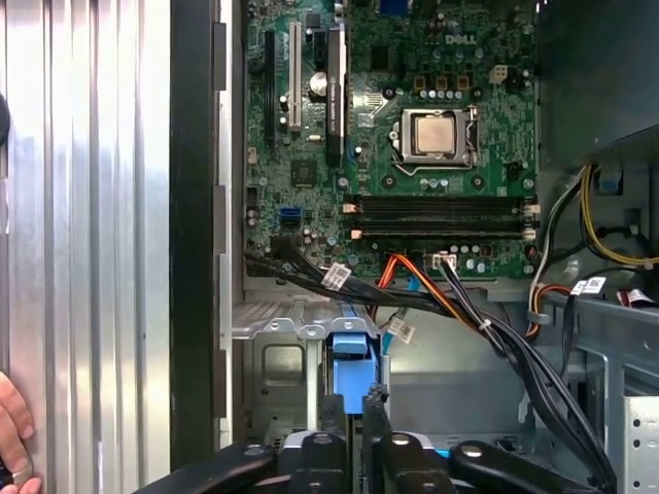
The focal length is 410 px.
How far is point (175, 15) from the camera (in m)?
0.18
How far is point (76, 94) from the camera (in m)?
0.35
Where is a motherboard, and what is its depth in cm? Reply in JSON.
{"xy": [392, 115], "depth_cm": 34.1}
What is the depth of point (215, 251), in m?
0.19
